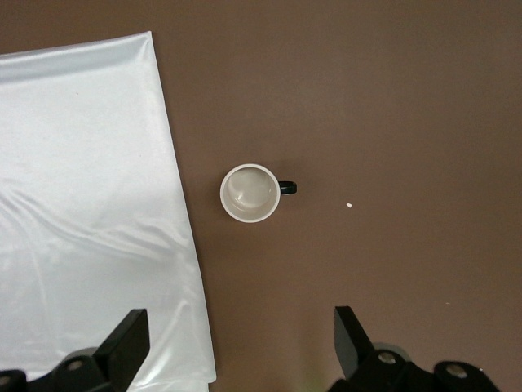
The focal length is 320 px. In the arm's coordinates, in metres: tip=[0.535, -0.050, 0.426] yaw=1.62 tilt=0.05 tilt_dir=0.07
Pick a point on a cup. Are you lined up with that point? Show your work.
Cup: pixel (250, 192)
Spot straight below the gripper: (254, 190)
Gap right in the picture ≈ -0.007 m
Gap up in the picture ≈ -0.003 m
Picture right, in the arm's axes = (cos(yaw), sin(yaw)) = (cos(1.62), sin(1.62)) = (-0.049, 0.999)
Picture up, in the arm's axes = (-sin(yaw), cos(yaw)) = (-0.999, -0.049)
Move = gap right × picture right + gap up × picture up = -0.007 × (-0.049, 0.999) + (-0.003) × (-0.999, -0.049) = (0.003, -0.007) m
New position = tip + move = (0.535, -0.050) + (0.003, -0.007) = (0.538, -0.057) m
Distance to move = √(0.003² + (-0.007)²) = 0.008 m
Lined up (within 0.02 m)? 0.008 < 0.02, so yes
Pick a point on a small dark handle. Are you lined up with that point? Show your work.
Small dark handle: pixel (289, 187)
Spot straight below the gripper: (254, 190)
Gap right in the picture ≈ 0.058 m
Gap up in the picture ≈ 0.014 m
Picture right, in the arm's axes = (cos(yaw), sin(yaw)) = (cos(1.62), sin(1.62)) = (-0.049, 0.999)
Picture up, in the arm's axes = (-sin(yaw), cos(yaw)) = (-0.999, -0.049)
Move = gap right × picture right + gap up × picture up = 0.058 × (-0.049, 0.999) + 0.014 × (-0.999, -0.049) = (-0.017, 0.057) m
New position = tip + move = (0.535, -0.050) + (-0.017, 0.057) = (0.518, 0.007) m
Distance to move = √((-0.017)² + 0.057²) = 0.059 m
Lined up (within 0.02 m)? 0.059 ≥ 0.02, so no
